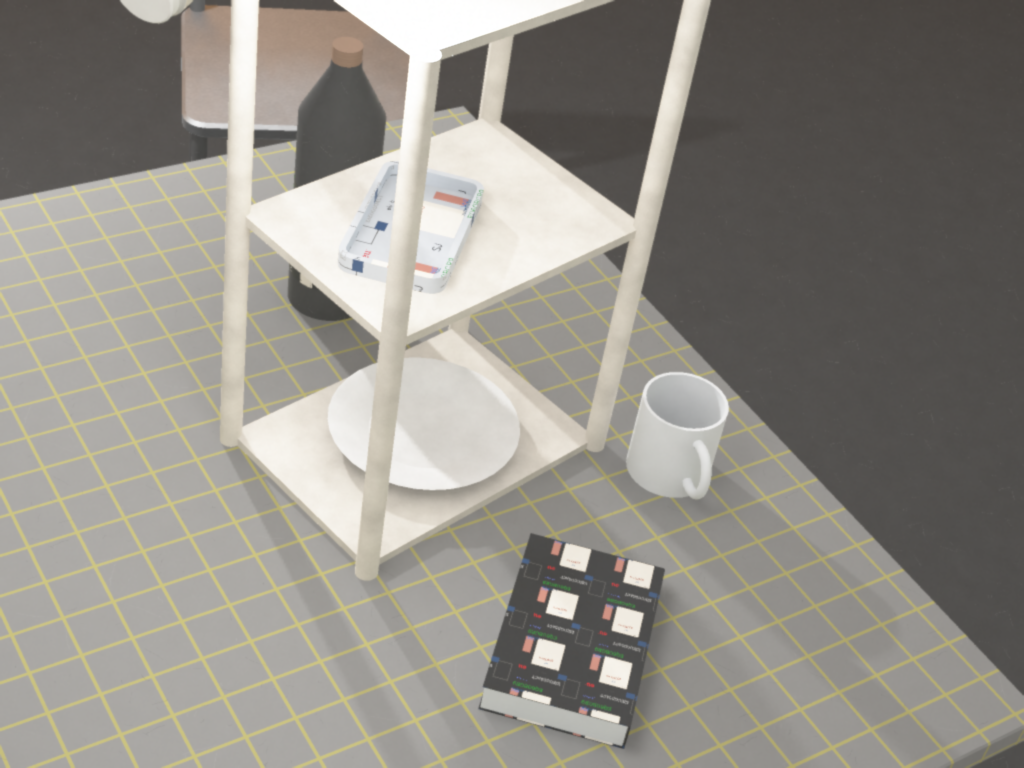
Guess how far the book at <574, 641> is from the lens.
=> 144 cm.
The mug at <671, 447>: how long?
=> 12 cm.
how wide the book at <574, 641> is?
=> 13 cm.
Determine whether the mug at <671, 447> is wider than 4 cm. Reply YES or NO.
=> YES.
